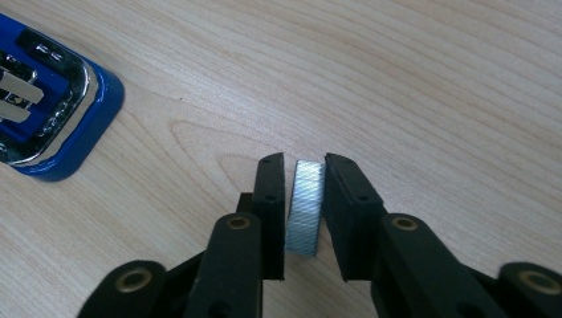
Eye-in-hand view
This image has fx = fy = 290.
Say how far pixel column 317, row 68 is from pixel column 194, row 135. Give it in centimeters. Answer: 6.3
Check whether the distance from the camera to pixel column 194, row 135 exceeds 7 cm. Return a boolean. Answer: true
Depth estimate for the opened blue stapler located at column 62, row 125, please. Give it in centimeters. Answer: 11.6
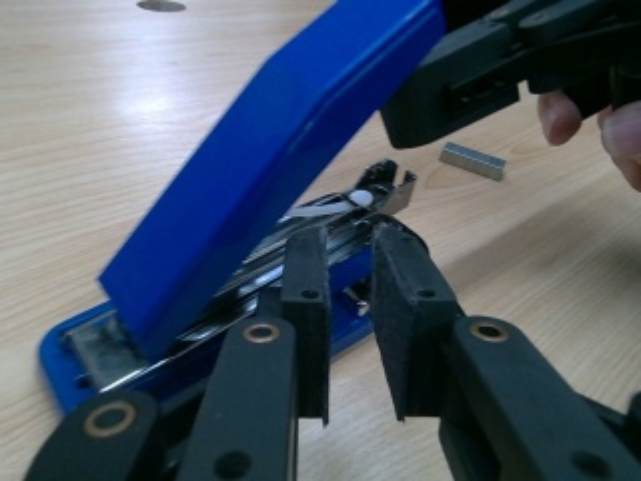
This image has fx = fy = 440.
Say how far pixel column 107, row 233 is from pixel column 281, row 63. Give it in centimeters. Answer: 11.0
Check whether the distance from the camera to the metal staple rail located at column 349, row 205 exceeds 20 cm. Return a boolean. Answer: false
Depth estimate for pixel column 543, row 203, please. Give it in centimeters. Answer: 24.0
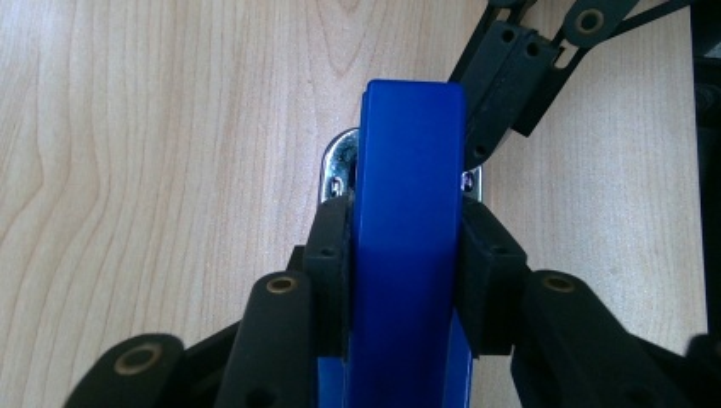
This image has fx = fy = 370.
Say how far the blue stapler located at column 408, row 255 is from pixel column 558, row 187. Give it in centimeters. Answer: 9.0
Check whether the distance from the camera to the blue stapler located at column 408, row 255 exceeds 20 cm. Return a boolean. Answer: false
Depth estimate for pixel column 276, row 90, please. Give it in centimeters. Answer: 14.7
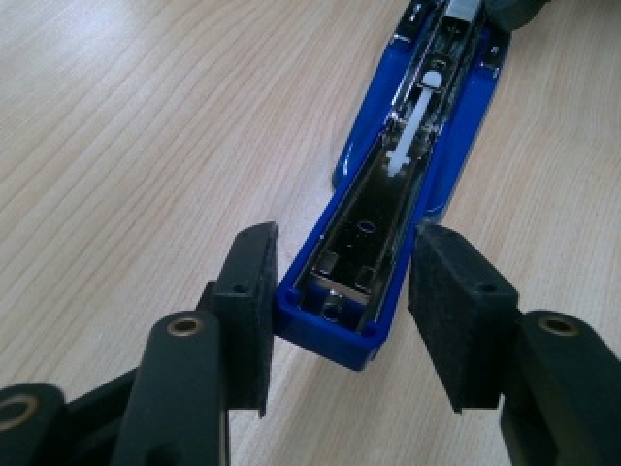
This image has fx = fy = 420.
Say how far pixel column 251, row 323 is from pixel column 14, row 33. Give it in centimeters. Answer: 24.5
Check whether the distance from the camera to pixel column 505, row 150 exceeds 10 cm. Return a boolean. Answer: true
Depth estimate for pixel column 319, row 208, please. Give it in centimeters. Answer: 18.2
